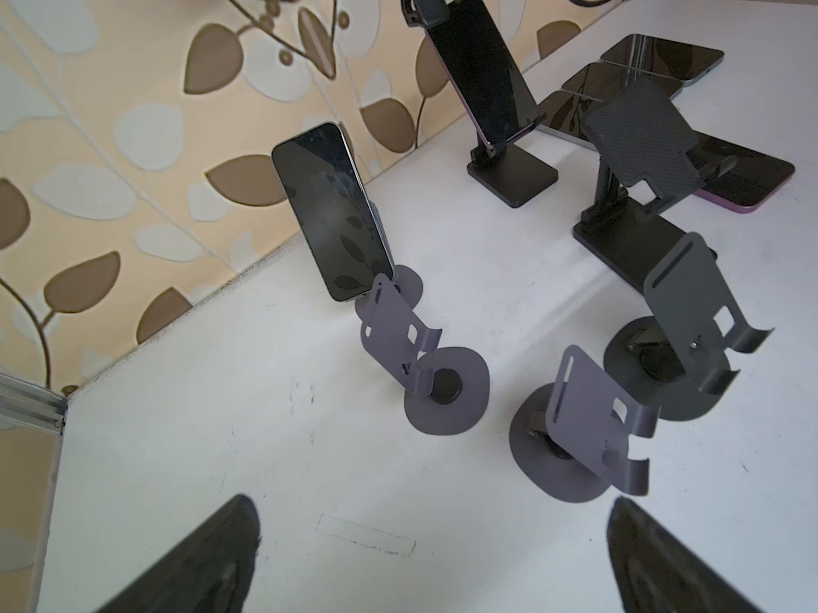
distance gripper fingertips→the grey stand at column 585, row 429, in meters?
Answer:
0.151m.
